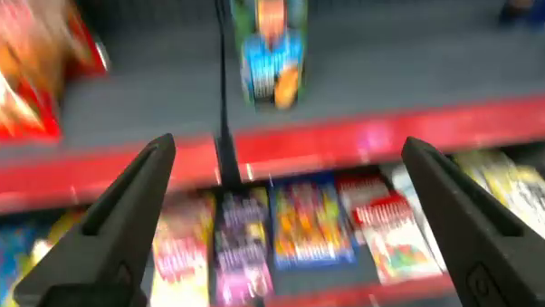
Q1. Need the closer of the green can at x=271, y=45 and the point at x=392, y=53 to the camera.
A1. the green can at x=271, y=45

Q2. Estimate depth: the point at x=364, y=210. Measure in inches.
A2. 25 in

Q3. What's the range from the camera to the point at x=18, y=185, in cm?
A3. 26 cm

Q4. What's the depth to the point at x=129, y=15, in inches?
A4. 18 in

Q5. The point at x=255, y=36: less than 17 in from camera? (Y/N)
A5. Y

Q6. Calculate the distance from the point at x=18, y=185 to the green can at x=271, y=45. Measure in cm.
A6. 25 cm

